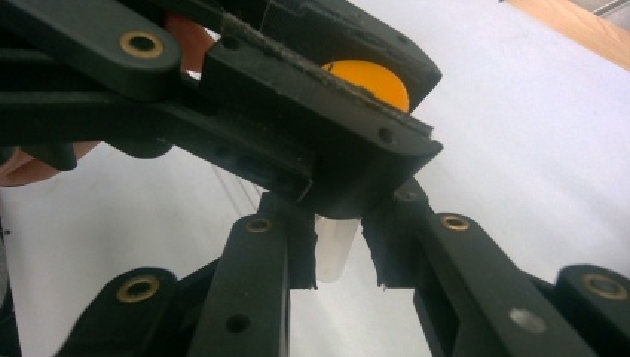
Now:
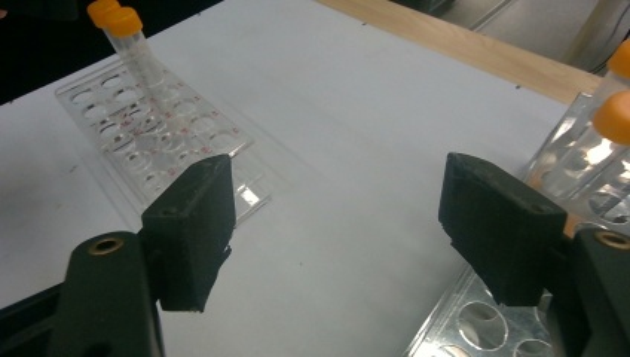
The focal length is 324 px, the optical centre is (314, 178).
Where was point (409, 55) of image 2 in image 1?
[554, 48]
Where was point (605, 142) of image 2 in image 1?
out of view
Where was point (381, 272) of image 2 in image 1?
hidden
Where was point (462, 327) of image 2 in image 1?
out of view
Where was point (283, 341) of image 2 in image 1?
out of view
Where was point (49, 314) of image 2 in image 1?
on the gripper
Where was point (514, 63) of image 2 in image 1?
out of view
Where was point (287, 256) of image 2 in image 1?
hidden
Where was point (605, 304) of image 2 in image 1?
on the gripper
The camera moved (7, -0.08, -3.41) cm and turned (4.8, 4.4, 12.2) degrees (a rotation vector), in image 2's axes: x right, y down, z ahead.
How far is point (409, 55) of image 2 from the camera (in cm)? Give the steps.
Match in image 1: (554, 48)
Lens distortion: small
Without the rotation = (554, 48) rotated by (-4.8, -4.4, -12.2) degrees = (484, 43)
Shift in x = 484 − 409 = 75 px
Pixels from centre = 484 − 314 = 170 px
Depth = (focal length × move right − pixels from centre × move ahead) / shift = (324 × 7 − 170 × (-3.41)) / 75 = (2268 − (-579.7)) / 75 = 2847.7 / 75 = 38.0 cm
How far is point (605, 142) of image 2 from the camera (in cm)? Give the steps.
Match in image 1: out of view, so can't triangulate
Estimated depth ≈ 13.7 cm
